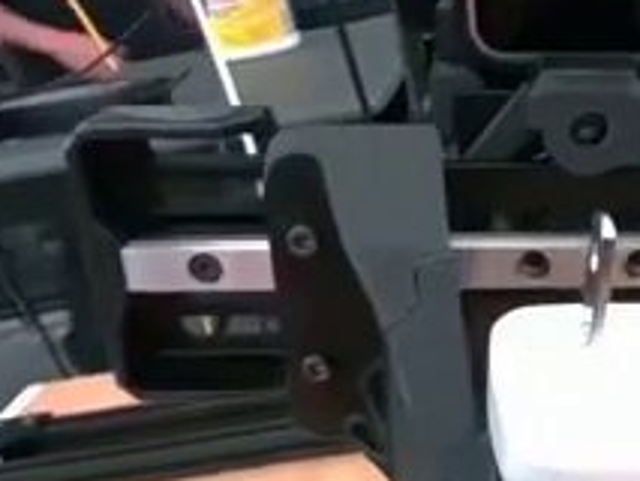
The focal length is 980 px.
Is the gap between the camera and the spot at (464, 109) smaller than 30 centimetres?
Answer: yes
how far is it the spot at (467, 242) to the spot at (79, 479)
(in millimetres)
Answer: 512
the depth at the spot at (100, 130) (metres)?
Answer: 0.185
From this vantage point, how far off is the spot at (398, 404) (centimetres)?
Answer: 13.9
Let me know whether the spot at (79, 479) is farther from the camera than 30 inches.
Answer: no
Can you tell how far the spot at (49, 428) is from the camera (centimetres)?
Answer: 69.5
